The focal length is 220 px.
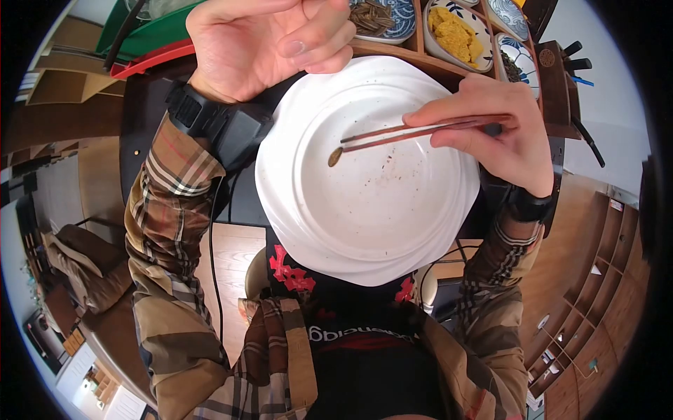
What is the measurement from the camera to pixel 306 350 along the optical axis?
205 mm

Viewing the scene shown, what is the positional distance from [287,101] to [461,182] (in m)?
0.181

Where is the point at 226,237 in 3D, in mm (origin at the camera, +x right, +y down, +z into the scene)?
(-526, 146, 1031)

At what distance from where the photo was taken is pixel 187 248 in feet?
0.677

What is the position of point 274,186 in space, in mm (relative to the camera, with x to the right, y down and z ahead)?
(-45, -20, 180)

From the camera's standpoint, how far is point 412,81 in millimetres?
159

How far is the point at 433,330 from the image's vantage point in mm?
222

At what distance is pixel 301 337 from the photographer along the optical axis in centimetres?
22.9

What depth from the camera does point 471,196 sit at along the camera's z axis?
0.192m

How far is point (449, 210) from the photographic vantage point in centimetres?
19.4

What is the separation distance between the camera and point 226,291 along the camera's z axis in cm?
108.5

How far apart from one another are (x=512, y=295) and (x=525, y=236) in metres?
0.120

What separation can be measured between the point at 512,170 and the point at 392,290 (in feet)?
1.083

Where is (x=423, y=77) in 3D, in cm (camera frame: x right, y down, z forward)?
(8.8, -12.3, 15.8)

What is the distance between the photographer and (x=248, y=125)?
0.471ft
